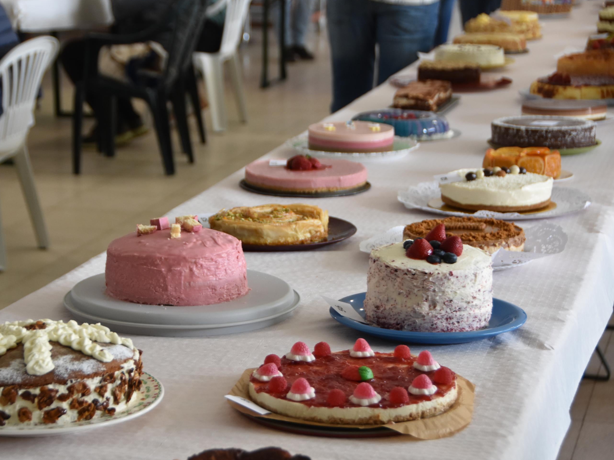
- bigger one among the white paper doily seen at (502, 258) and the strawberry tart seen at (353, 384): the white paper doily
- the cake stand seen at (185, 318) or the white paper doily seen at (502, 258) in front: the cake stand
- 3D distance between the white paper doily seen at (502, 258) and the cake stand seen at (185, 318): 0.6 m
